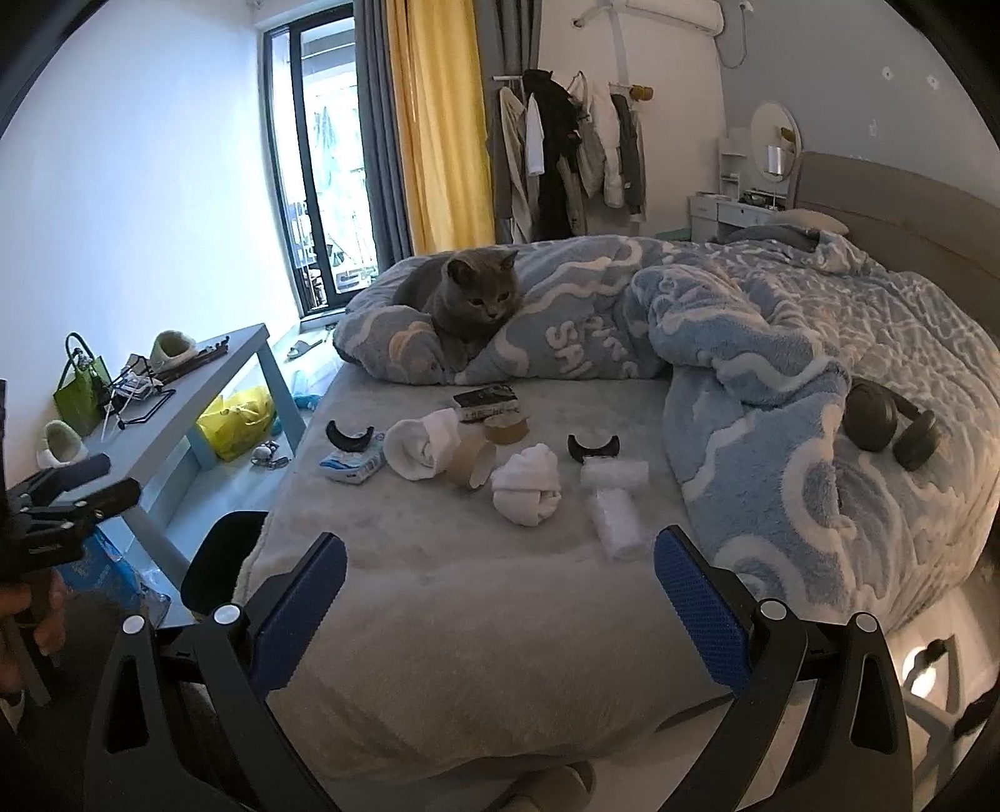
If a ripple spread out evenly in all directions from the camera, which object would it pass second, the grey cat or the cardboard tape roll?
the grey cat
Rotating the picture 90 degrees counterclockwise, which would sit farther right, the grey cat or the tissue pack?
the tissue pack
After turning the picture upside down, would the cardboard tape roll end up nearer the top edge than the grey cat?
yes
